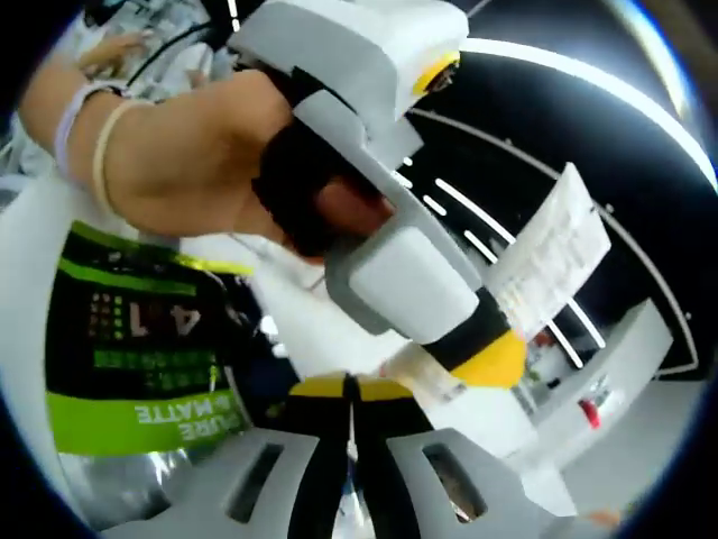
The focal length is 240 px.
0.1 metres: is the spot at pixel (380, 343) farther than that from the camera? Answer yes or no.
yes
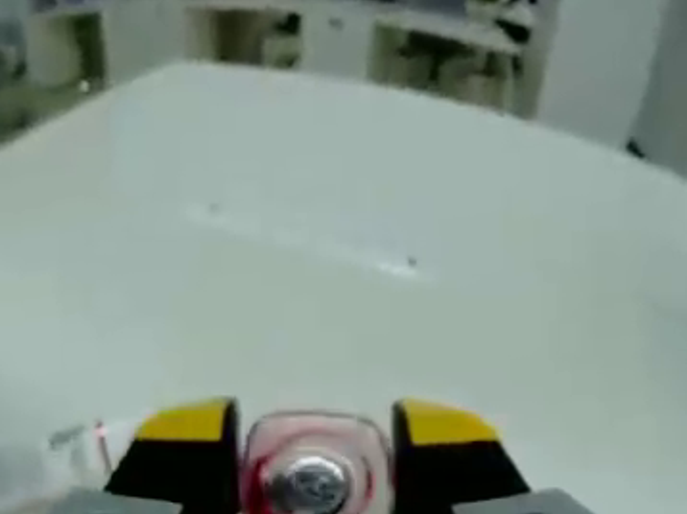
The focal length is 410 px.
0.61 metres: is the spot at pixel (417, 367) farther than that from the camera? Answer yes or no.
no
